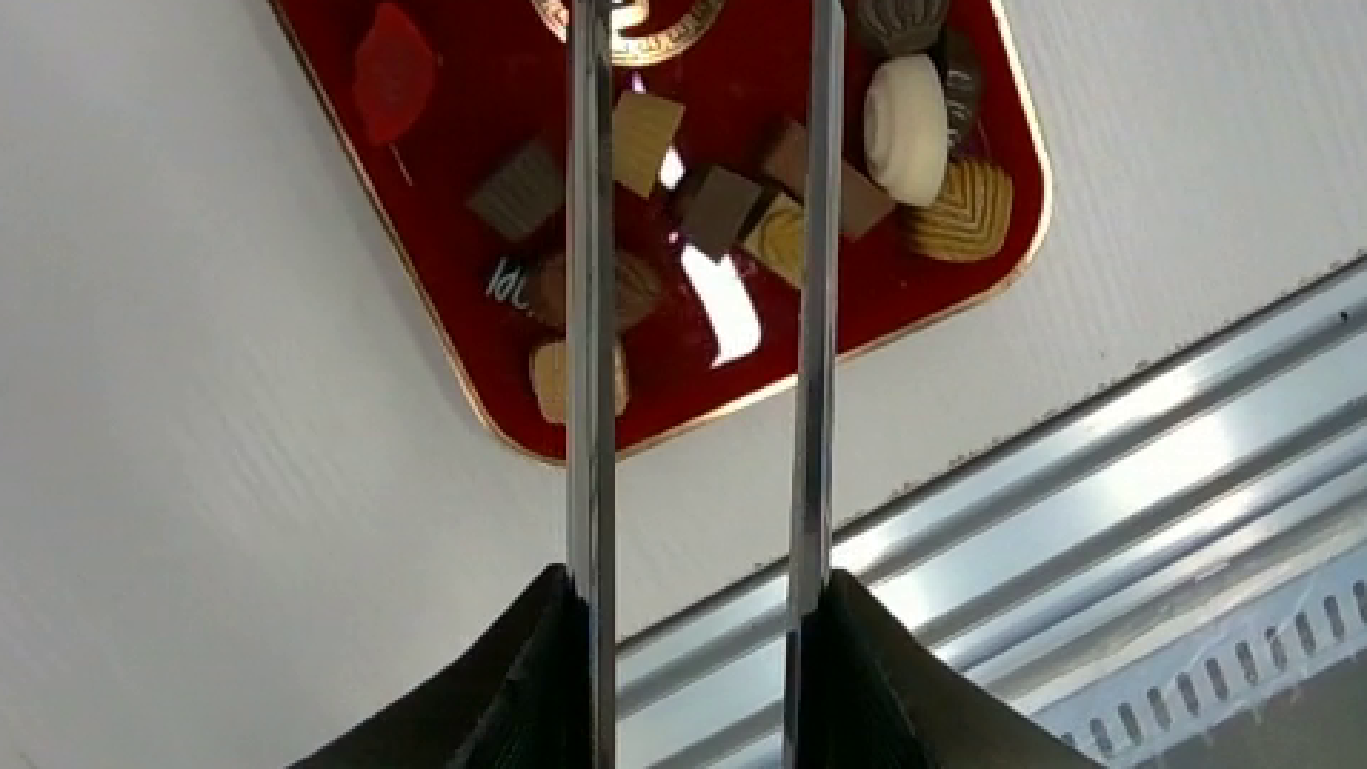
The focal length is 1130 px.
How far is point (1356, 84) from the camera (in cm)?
32.2
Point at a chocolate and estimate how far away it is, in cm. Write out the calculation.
Location: (519, 201)
Edge pixels: (493, 224), (555, 161)
Apparent size = √((555 − 493)² + (224 − 161)²) = 88 px
True size ≈ 2.3 cm
Distance = focal length × true size ÷ apparent size = 1130 × 2.3 ÷ 88 = 29.5 cm
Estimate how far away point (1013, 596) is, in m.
0.360
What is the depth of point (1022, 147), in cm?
29.9
